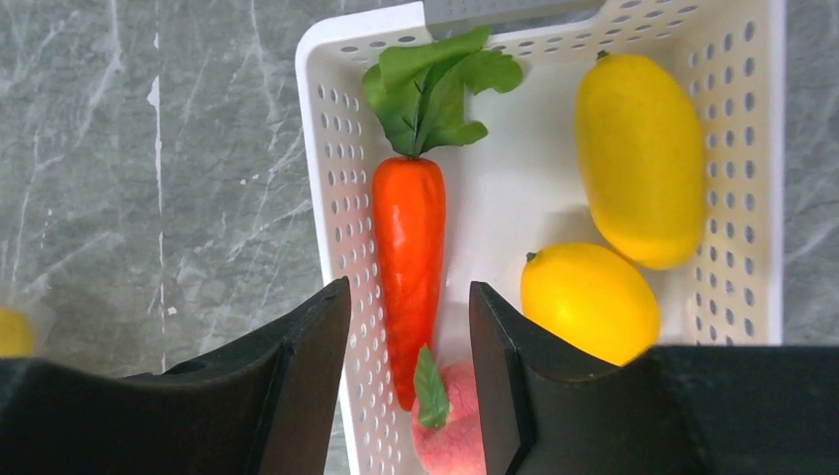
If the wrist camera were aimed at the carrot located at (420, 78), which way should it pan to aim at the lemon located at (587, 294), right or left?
right
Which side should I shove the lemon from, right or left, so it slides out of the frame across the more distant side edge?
right
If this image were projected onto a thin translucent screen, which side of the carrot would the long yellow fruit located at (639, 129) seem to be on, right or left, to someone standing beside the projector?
right
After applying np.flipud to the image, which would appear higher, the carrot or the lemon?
the lemon
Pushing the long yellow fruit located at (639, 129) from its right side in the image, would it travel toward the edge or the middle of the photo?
the middle
